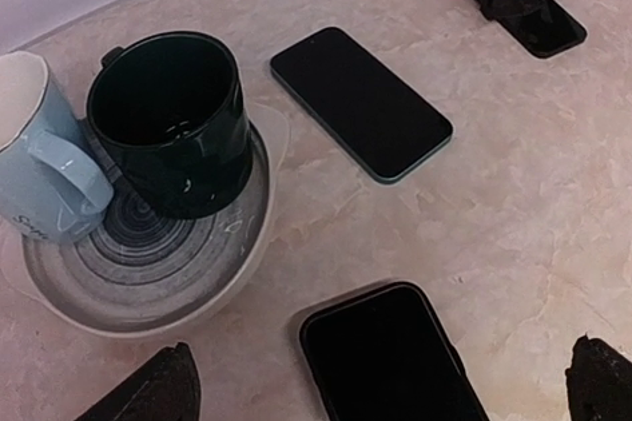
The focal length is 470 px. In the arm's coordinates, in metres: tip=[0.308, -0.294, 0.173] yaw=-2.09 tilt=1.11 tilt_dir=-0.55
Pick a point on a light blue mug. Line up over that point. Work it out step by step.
Light blue mug: pixel (14, 147)
Spot straight below the gripper: (369, 419)
Offset right in the image ≈ -0.173 m
Offset up in the image ≈ 0.095 m
Image right, in the arm's axes = (cos(yaw), sin(yaw)) = (cos(-2.09), sin(-2.09)) = (-0.496, -0.868)
Image up, in the arm's axes = (-sin(yaw), cos(yaw)) = (0.868, -0.496)
Move = offset right · image right + offset up · image up = -0.173 · (-0.496, -0.868) + 0.095 · (0.868, -0.496) = (0.168, 0.103) m
Target = tip + move = (0.308, -0.294) + (0.168, 0.103) = (0.476, -0.191) m
Distance to move = √(0.168² + 0.103²) = 0.197 m
Already lined up (within 0.02 m)? 0.197 ≥ 0.02, so no
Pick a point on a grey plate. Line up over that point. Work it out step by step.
Grey plate: pixel (148, 267)
Spot straight below the gripper: (369, 419)
Offset right in the image ≈ -0.135 m
Offset up in the image ≈ 0.084 m
Image right, in the arm's axes = (cos(yaw), sin(yaw)) = (cos(-2.09), sin(-2.09)) = (-0.496, -0.868)
Image up, in the arm's axes = (-sin(yaw), cos(yaw)) = (0.868, -0.496)
Move = offset right · image right + offset up · image up = -0.135 · (-0.496, -0.868) + 0.084 · (0.868, -0.496) = (0.140, 0.076) m
Target = tip + move = (0.308, -0.294) + (0.140, 0.076) = (0.448, -0.218) m
Distance to move = √(0.140² + 0.076²) = 0.159 m
Already lined up (within 0.02 m)? 0.159 ≥ 0.02, so no
